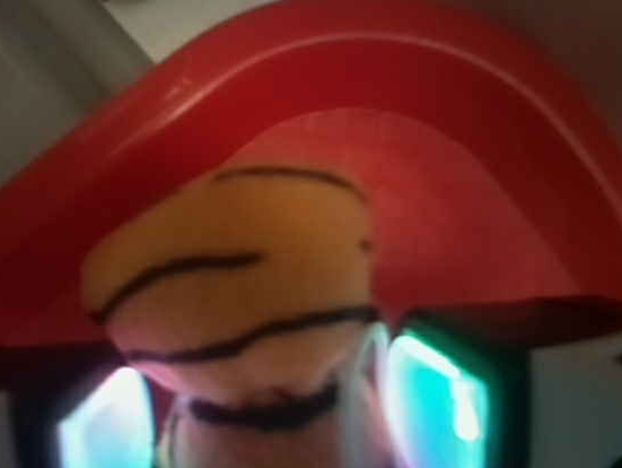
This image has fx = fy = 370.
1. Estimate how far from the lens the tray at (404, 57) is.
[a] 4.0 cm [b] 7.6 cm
b
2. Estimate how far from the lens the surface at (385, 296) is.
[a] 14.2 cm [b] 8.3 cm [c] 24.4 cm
b
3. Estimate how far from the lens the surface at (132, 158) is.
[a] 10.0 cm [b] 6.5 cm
b
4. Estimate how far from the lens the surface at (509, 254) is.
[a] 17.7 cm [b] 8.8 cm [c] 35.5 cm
b
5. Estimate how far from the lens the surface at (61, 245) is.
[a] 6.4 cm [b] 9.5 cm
a
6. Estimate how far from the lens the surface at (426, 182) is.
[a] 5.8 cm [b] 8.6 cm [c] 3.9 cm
b
